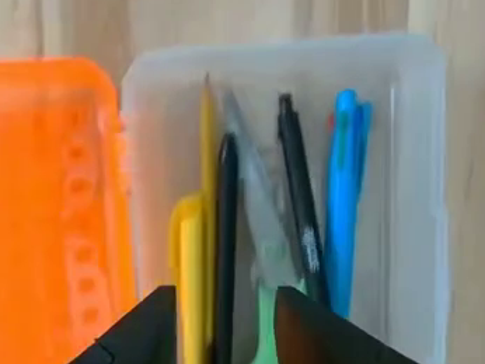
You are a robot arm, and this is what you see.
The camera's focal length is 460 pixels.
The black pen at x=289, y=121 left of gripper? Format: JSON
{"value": false}
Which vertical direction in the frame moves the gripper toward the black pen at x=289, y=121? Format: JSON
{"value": "up"}
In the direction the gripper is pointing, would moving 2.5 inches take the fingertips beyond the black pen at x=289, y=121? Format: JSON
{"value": false}
